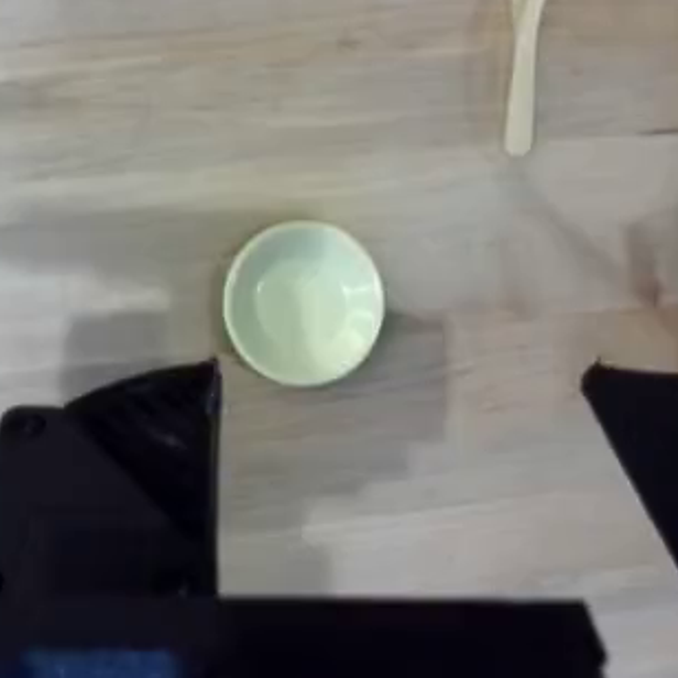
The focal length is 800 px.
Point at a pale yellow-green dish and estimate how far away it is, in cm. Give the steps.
Position in the image: (304, 304)
Edge pixels: (302, 221), (302, 386)
Size in the image = 386 - 221 = 165 px
Physical size ≈ 8.1 cm
Depth = focal length · physical size / size in the image = 800 · 8.1 / 165 = 39.3 cm
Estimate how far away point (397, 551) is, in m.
0.411
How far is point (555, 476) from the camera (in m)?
0.421
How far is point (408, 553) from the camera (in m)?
0.412
